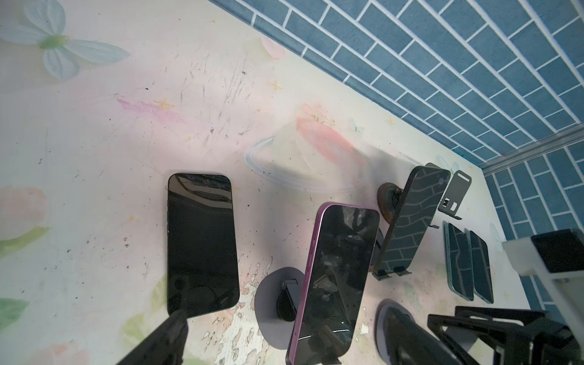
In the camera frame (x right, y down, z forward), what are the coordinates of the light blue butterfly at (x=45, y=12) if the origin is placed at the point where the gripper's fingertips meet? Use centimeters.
-28.7, -26.5, 15.6

